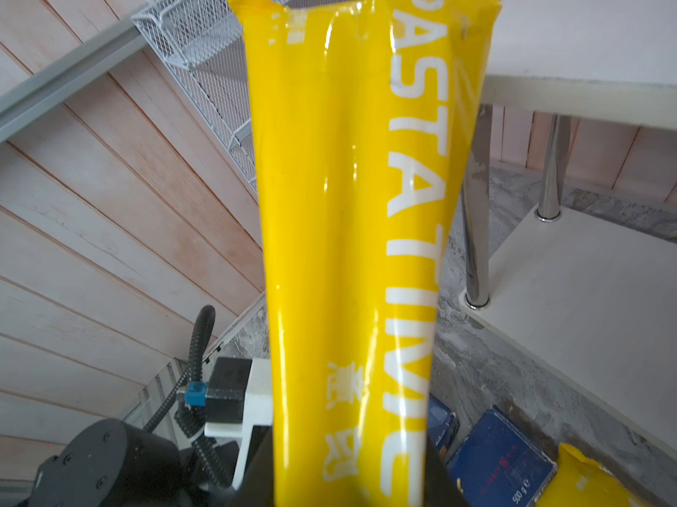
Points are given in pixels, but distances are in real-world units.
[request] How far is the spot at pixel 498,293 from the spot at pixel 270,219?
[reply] 0.37 meters
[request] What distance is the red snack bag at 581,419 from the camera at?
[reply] I'd need a view that shows the red snack bag, and this one doesn't.
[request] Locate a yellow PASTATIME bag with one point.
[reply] 347,219
